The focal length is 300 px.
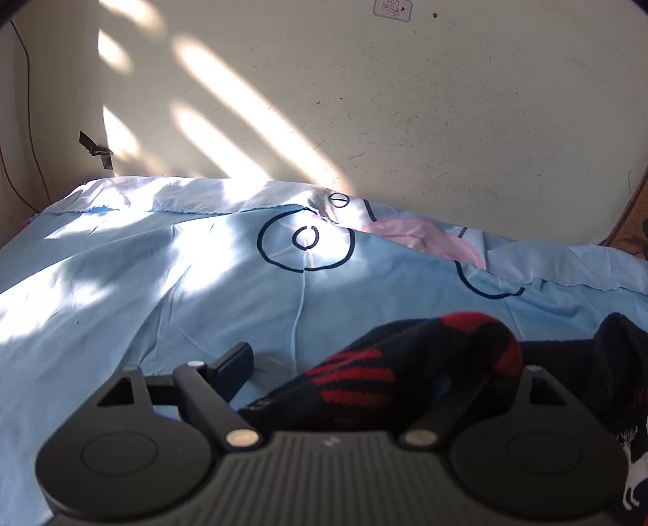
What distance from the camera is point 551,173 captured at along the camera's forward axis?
264mm

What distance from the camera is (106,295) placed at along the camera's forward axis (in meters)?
0.173

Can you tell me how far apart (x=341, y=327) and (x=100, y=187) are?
0.345m

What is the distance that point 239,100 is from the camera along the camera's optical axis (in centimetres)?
26.0

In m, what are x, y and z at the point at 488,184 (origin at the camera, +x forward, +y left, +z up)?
(0.291, -0.174, 0.103)

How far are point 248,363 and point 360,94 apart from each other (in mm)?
252

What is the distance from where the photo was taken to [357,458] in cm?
5.3

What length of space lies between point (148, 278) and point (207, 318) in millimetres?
64

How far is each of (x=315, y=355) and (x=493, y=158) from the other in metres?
0.271

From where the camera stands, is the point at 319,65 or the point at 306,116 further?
the point at 306,116

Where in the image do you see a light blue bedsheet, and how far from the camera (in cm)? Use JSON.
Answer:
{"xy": [162, 299], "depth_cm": 18.0}

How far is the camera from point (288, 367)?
156 mm

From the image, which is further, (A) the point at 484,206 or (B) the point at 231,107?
(A) the point at 484,206

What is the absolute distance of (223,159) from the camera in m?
0.306

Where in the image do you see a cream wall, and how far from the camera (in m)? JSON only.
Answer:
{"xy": [404, 121], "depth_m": 0.262}

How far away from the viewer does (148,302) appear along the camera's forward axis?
0.175 m

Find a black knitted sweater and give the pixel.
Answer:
(408,363)

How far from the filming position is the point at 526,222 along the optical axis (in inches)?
12.24

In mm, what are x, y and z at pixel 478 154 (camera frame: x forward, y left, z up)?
(271, -155, 130)

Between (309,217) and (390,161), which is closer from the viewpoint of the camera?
(309,217)
